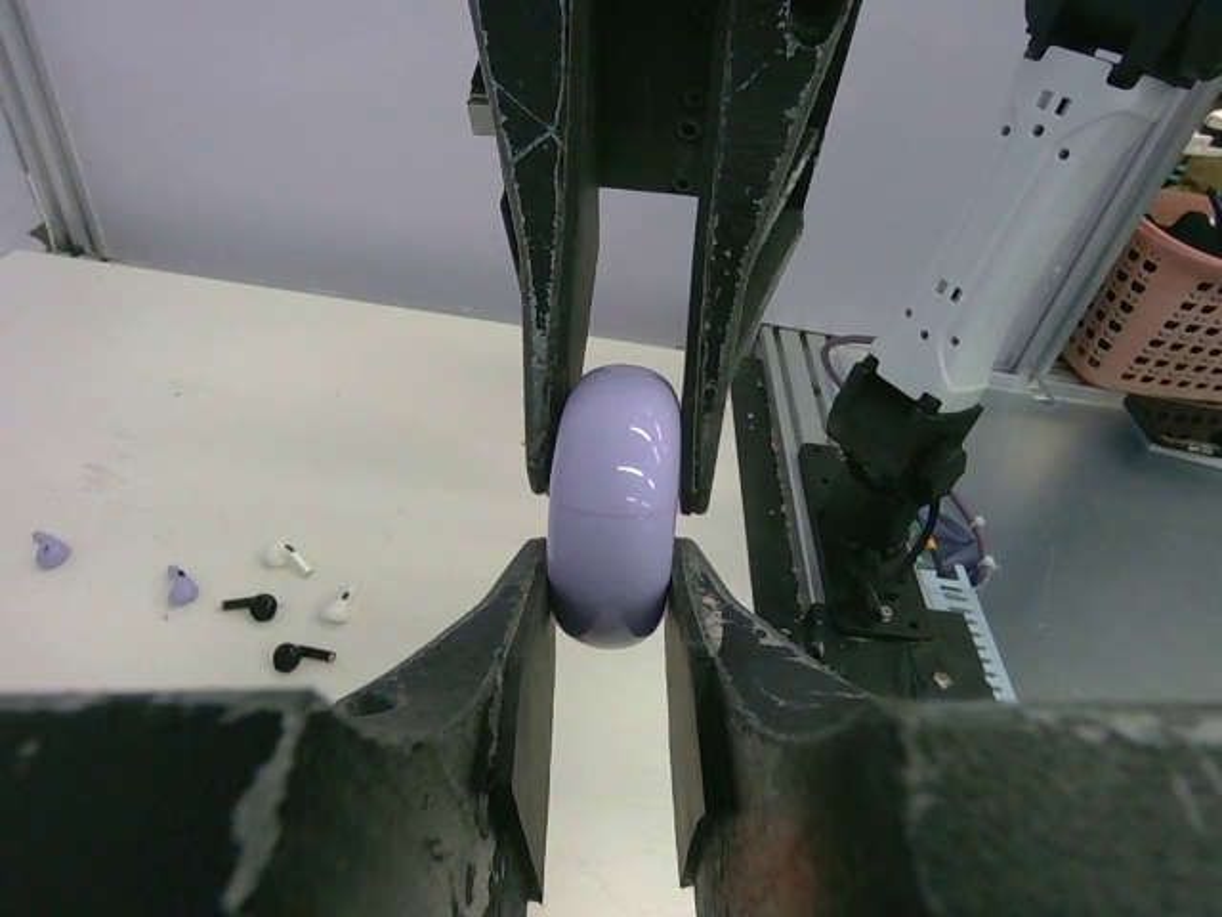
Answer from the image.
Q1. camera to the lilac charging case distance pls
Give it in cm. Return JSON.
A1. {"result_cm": 11.3}

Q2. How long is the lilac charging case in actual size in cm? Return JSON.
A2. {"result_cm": 4.6}

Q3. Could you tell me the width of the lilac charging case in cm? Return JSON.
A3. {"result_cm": 2.0}

